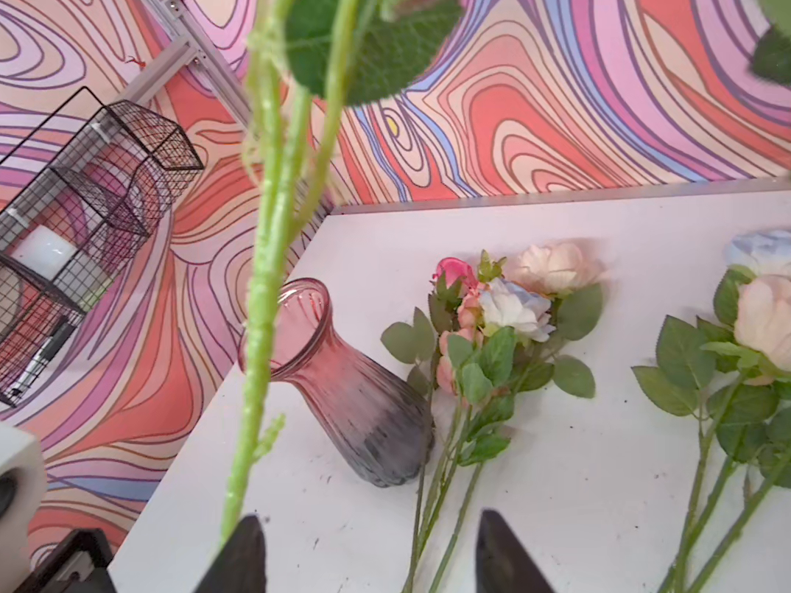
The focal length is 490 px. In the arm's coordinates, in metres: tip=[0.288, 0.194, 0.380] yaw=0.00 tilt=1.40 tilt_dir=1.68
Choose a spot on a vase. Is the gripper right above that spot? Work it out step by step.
Vase: at (371, 413)
Where the gripper would land: below the picture
Error right in the picture ≈ -0.142 m
Error up in the picture ≈ 0.237 m
Picture right, in the arm's axes = (cos(yaw), sin(yaw)) = (cos(0.00), sin(0.00)) = (1.000, 0.000)
Picture up, in the arm's axes = (-sin(yaw), cos(yaw)) = (0.000, 1.000)
Move = error right * picture right + error up * picture up = -0.142 * (1.000, 0.000) + 0.237 * (0.000, 1.000) = (-0.142, 0.237) m
Goal = tip + move = (0.288, 0.194) + (-0.142, 0.237) = (0.146, 0.431) m
Distance to move = sqrt((-0.142)^2 + 0.237^2) = 0.276 m
Lined up (within 0.02 m)? 0.276 >= 0.02, so no
